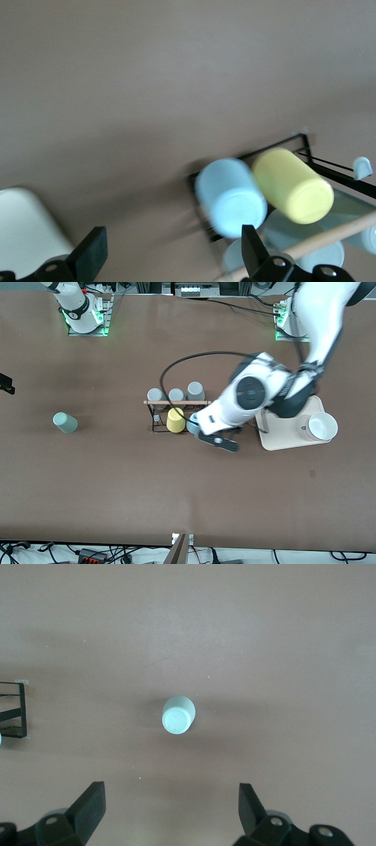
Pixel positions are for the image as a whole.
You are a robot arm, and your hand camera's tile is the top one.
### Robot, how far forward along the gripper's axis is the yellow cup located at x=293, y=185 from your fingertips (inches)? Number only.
4

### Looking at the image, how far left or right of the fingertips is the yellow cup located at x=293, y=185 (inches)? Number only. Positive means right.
+5

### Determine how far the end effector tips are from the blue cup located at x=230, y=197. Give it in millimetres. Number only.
112

